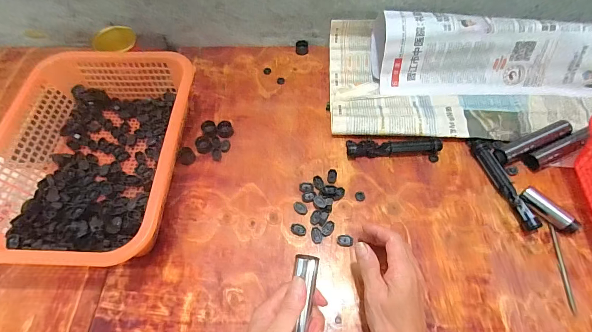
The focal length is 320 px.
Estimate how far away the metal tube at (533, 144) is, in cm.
50.0
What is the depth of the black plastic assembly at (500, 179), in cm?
47.2
